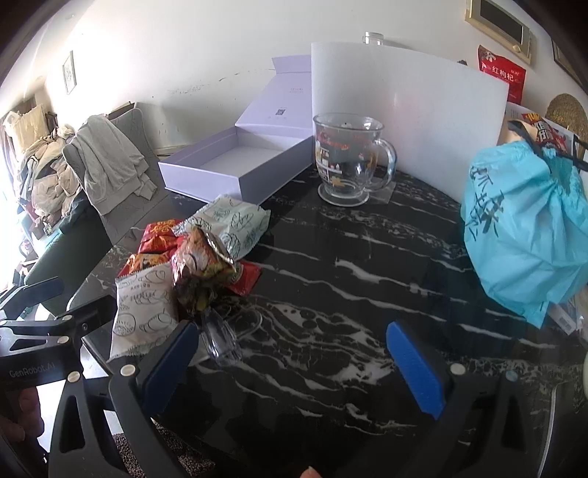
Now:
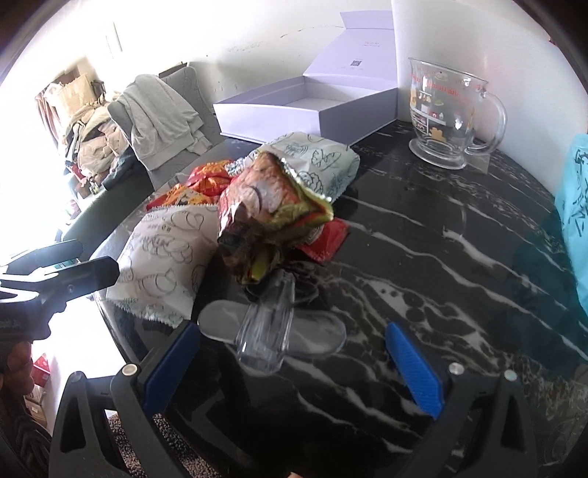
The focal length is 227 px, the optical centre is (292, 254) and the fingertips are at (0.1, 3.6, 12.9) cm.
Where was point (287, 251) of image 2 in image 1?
[218, 290]
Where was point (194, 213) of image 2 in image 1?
[159, 270]
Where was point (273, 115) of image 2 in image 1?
[206, 178]
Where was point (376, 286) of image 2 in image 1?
[280, 307]
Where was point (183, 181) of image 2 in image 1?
[139, 237]
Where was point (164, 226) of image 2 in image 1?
[144, 284]
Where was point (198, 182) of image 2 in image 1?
[152, 239]
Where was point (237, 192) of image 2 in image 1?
[182, 257]
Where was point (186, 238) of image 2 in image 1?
[162, 287]
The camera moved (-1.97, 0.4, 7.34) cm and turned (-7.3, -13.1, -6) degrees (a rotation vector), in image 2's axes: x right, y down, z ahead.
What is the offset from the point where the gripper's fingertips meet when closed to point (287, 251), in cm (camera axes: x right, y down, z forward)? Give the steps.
In image 1: (218, 290)
Lens distortion: too large to triangulate
Depth by eye ≈ 14.8 cm
Right of the camera = (x − centre x) × depth ÷ focal length = (287 − 292) × 14.8 ÷ 227 = -0.3 cm
Down from the camera = (y − centre y) × depth ÷ focal length = (251 − 254) × 14.8 ÷ 227 = -0.2 cm
Offset = (right, down, depth) − fingertips = (-0.3, -0.2, 14.8) − (0.1, 3.6, 12.9) = (-0.4, -3.8, 1.9) cm
Would the fingertips close on that exact spot? no
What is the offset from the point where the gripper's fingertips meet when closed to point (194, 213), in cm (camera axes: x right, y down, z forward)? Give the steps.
In image 1: (159, 270)
Lens distortion: too large to triangulate
Depth by eye ≈ 13.7 cm
Right of the camera ≈ -6.4 cm
Down from the camera ≈ -2.7 cm
Offset = (right, down, depth) − fingertips = (-6.4, -2.7, 13.7) − (0.1, 3.6, 12.9) = (-6.5, -6.3, 0.8) cm
Would the fingertips close on that exact spot? no
